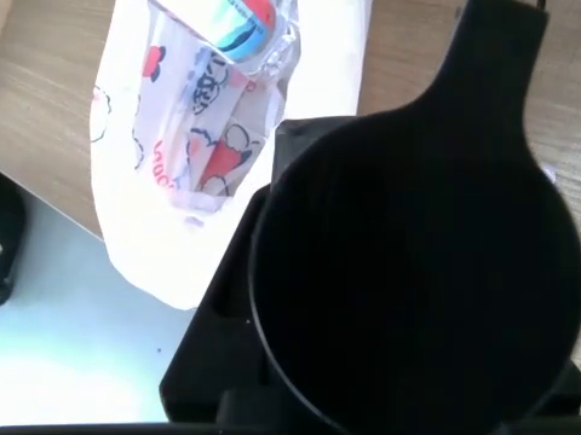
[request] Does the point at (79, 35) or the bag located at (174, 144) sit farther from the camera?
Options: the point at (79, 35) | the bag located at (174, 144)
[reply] the point at (79, 35)
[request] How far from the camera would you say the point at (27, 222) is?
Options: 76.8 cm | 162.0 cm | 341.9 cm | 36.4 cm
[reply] 162.0 cm
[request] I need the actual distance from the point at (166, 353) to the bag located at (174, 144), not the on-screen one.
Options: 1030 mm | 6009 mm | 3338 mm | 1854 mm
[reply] 1030 mm
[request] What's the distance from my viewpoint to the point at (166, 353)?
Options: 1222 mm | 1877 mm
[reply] 1222 mm
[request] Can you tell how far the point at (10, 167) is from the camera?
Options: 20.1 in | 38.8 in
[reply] 20.1 in
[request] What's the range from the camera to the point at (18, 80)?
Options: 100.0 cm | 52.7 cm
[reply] 52.7 cm
